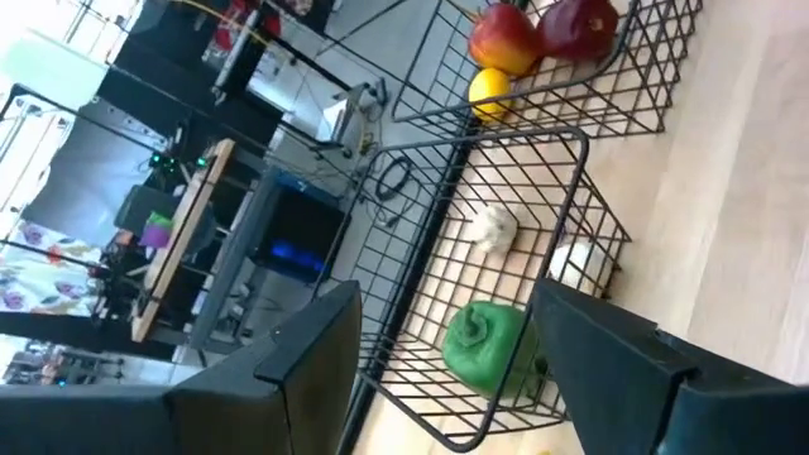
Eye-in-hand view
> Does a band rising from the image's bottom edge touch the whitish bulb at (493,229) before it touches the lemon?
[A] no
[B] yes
[B] yes
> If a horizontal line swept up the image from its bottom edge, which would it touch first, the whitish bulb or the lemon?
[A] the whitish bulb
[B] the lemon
[A] the whitish bulb
